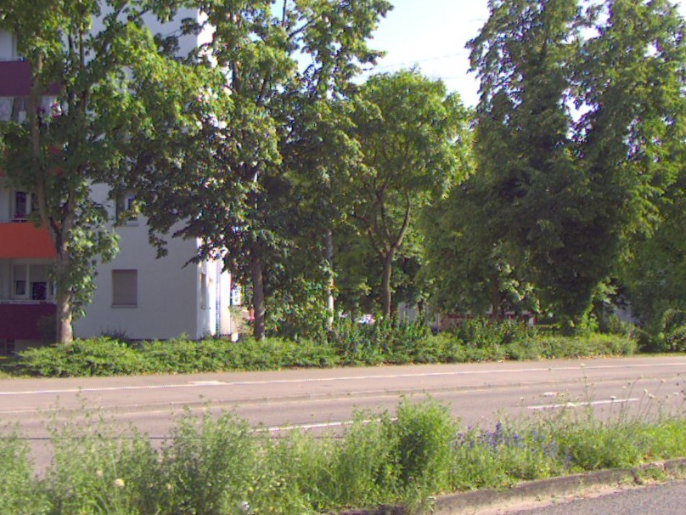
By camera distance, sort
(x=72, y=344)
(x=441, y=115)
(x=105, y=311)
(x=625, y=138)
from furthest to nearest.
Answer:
(x=625, y=138)
(x=105, y=311)
(x=441, y=115)
(x=72, y=344)

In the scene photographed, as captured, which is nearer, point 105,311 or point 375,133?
point 375,133

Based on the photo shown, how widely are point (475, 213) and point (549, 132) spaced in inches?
181

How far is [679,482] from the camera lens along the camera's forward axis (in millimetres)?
7569

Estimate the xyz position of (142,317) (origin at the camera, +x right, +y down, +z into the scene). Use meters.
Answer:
(-6.76, 1.93, 27.46)

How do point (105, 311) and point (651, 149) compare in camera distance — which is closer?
point (105, 311)

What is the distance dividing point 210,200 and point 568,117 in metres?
17.3

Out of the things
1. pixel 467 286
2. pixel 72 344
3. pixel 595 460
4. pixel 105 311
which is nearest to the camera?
pixel 595 460

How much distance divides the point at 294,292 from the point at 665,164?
43.3ft

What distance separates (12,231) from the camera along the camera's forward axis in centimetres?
2692

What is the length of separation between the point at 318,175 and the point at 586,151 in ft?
36.7

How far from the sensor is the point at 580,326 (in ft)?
111

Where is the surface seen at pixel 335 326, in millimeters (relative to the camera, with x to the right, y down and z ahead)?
(-257, 1814, 22924)

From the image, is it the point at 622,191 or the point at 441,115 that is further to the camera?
the point at 622,191

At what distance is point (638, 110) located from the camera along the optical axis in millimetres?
31467

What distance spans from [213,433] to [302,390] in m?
10.7

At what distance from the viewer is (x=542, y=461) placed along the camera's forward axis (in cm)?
731

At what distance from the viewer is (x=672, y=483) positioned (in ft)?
24.4

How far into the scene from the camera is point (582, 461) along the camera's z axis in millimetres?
7733

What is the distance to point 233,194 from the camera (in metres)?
21.0

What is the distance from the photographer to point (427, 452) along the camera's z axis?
20.2 ft

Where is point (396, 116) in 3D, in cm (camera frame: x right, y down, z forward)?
(134, -361, 2305)

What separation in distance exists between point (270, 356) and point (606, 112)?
1437cm
